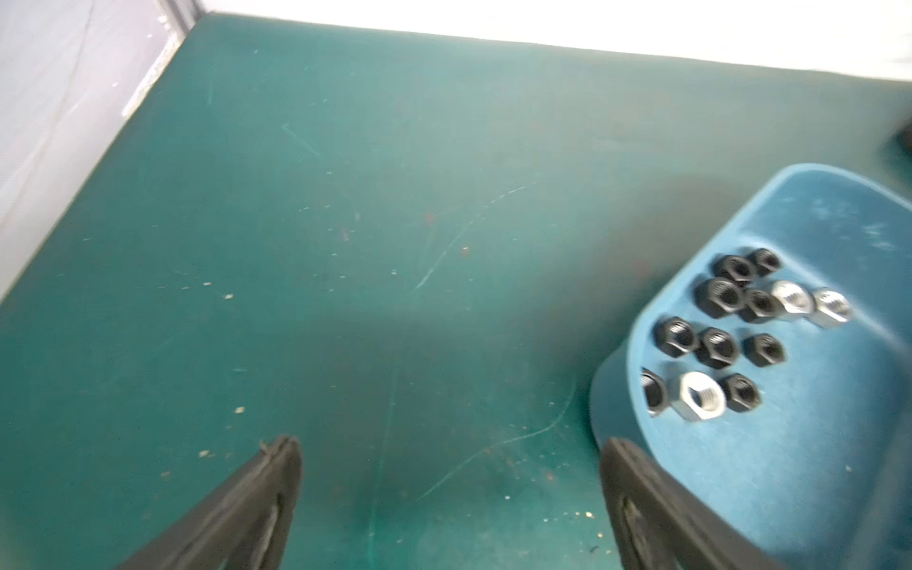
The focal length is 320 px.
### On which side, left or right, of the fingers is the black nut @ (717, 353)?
right

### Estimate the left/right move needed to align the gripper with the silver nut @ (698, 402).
right: 138 mm

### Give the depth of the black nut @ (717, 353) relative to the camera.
189 mm

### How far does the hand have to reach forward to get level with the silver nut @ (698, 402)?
66 mm

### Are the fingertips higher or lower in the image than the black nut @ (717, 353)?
lower

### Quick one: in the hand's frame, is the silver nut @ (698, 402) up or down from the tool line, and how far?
down: 51 mm

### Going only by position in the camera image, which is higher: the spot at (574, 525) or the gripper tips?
the gripper tips

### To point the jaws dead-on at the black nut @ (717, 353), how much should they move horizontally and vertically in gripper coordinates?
right: 159 mm, down: 36 mm

